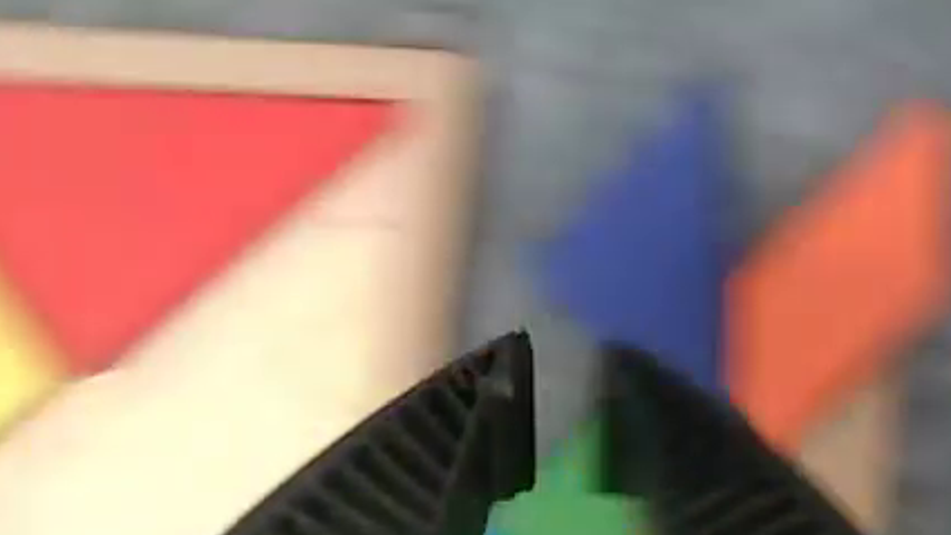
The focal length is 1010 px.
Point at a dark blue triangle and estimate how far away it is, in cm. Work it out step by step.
Location: (643, 240)
Edge pixels: (573, 215), (734, 240)
Apparent size = sqrt((734 - 573)^2 + (240 - 215)^2) = 163 px
True size: about 3.0 cm
Depth = focal length * true size / apparent size = 1010 * 3.0 / 163 = 18.6 cm
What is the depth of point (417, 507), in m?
0.097
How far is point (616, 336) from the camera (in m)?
0.174
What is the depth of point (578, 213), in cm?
17.7
